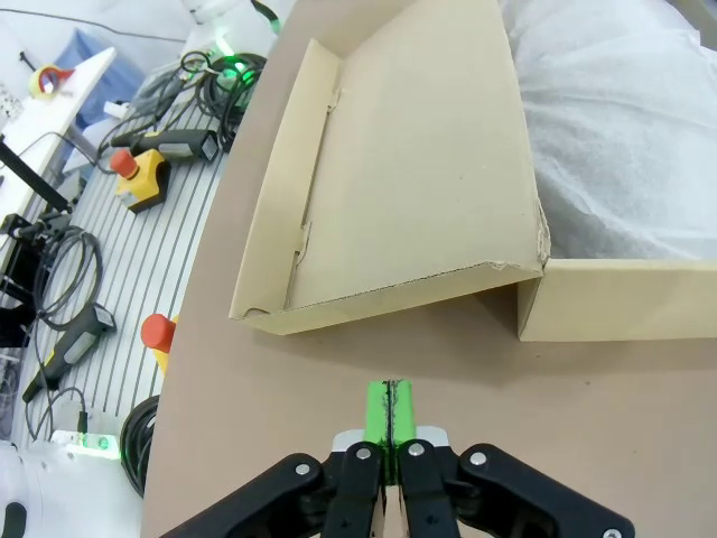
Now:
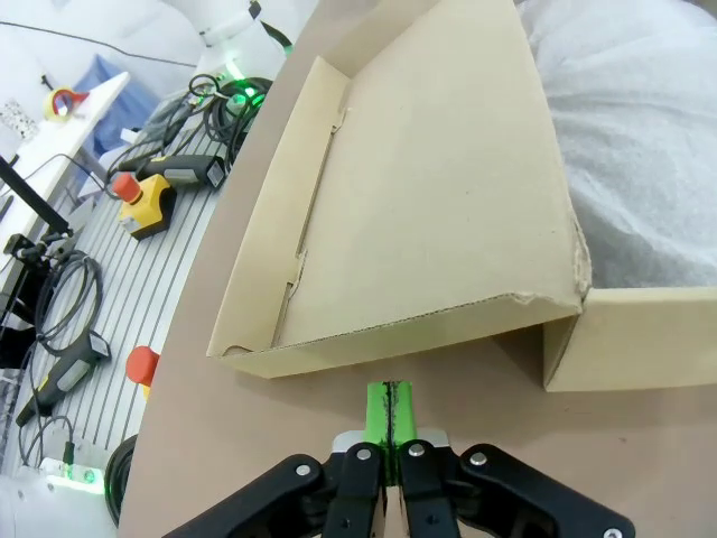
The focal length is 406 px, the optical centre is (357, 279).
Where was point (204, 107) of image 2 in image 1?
[195, 82]
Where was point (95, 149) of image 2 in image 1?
[77, 123]
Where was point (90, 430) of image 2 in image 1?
[99, 400]
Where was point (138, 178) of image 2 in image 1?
[133, 154]
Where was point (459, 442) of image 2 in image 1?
[450, 384]
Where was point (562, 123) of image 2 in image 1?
[536, 115]
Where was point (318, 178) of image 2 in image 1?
[317, 155]
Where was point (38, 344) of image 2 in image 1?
[40, 320]
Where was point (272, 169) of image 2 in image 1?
[276, 149]
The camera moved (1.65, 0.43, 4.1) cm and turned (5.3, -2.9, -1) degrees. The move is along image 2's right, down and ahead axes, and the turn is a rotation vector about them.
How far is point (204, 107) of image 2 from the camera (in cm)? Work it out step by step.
In image 1: (195, 82)
Lens distortion: too large to triangulate
Depth by eye ~ 64.7 cm
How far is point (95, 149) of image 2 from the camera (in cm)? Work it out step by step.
In image 1: (77, 123)
Lens distortion: too large to triangulate
Depth by eye ~ 155.6 cm
